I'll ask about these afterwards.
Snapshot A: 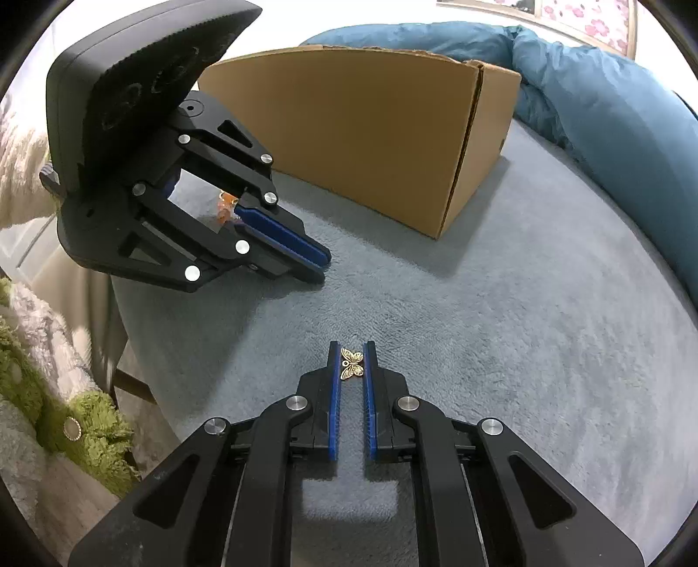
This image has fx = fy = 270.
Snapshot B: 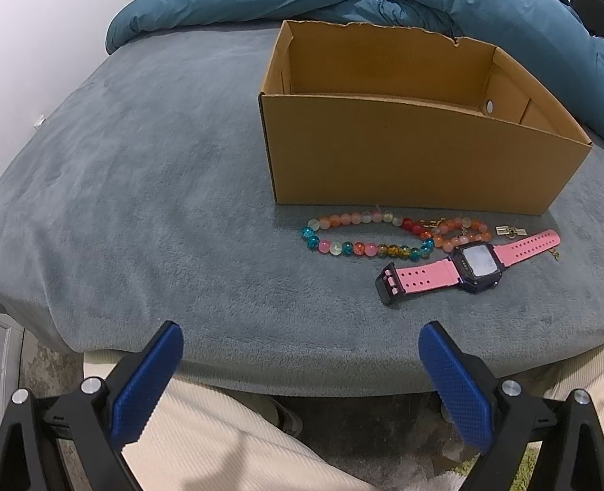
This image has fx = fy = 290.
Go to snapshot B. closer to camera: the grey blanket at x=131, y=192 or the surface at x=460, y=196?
the surface at x=460, y=196

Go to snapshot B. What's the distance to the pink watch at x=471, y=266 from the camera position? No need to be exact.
0.21 m

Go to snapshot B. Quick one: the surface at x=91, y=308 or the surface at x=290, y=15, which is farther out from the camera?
the surface at x=290, y=15

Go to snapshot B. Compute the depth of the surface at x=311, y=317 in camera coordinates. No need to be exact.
0.21 m

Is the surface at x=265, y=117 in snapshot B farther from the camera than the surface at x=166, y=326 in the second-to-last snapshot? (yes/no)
yes

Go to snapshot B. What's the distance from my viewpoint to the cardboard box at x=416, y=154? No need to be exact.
0.20 m

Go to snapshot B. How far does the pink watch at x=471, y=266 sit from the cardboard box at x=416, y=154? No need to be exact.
0.10 m

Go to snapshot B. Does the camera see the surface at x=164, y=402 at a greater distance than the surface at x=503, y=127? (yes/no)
yes

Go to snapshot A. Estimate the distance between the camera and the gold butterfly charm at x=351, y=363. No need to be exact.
0.12 m

